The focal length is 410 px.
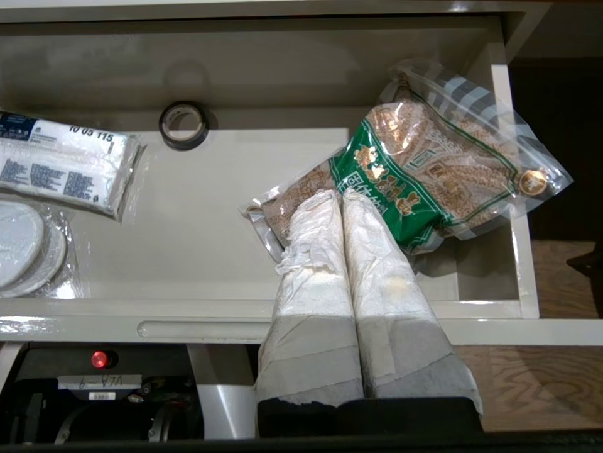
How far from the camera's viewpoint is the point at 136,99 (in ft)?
1.72

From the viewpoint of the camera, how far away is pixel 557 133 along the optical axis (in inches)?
36.26

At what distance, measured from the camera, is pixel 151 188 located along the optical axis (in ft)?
1.73

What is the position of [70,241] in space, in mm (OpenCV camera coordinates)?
(-291, 20, 512)

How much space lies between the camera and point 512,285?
1.158ft

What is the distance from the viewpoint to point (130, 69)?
0.46 m

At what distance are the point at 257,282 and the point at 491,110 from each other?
312mm

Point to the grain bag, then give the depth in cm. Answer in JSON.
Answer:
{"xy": [434, 170], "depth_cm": 37.3}

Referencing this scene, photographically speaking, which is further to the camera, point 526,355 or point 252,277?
point 526,355

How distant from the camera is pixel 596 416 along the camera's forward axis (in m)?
0.81

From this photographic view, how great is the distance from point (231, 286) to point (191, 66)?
25.6 centimetres

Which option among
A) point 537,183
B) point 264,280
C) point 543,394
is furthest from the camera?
point 543,394

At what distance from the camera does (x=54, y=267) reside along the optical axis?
486 millimetres

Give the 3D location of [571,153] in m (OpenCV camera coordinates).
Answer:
(0.618, -0.167, 0.909)

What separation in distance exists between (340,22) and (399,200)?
17.7 cm

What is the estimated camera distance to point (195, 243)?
1.664 ft

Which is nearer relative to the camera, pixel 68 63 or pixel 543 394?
pixel 68 63

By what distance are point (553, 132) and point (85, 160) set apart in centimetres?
95.8
